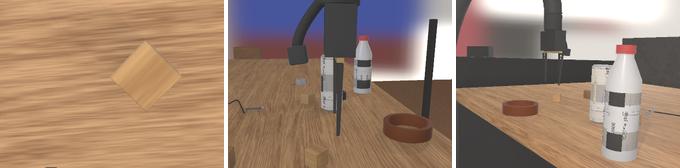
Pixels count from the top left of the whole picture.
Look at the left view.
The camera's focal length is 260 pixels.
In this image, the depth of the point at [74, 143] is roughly 16.2 cm.
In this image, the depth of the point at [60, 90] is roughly 15.7 cm.
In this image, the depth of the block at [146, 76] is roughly 12.4 cm.
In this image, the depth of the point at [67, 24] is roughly 14.9 cm.
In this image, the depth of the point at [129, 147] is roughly 15.8 cm.
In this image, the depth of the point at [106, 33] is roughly 14.7 cm.
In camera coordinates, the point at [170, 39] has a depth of 14.3 cm.
